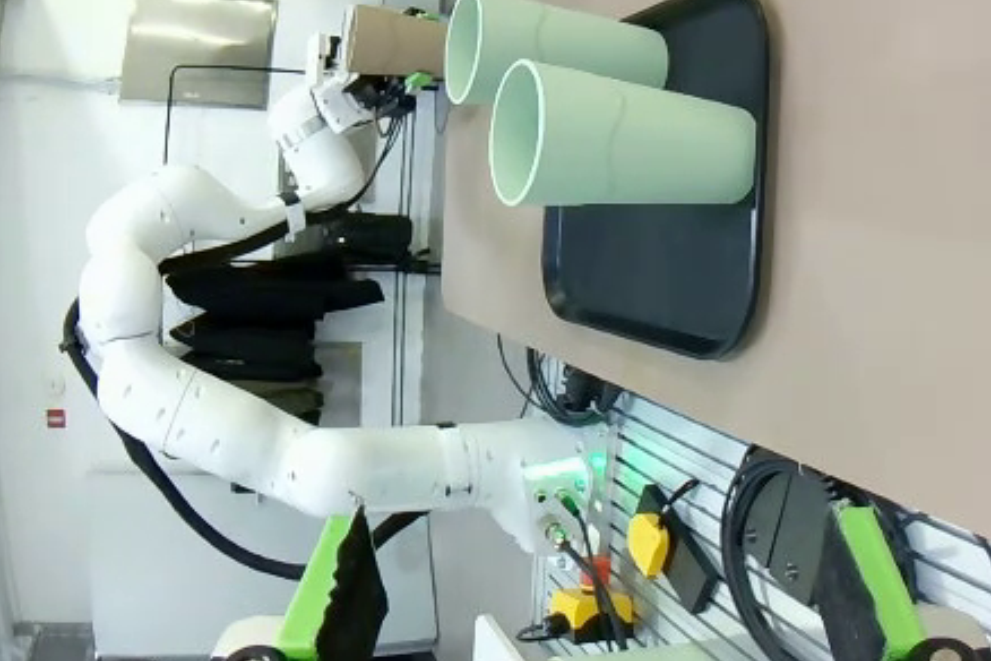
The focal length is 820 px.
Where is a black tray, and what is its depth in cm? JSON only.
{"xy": [652, 275], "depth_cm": 64.2}
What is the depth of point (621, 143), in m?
0.464
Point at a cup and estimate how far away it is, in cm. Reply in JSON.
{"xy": [496, 28], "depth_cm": 54.5}
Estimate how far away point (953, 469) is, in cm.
37.2
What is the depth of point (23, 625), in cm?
366.2
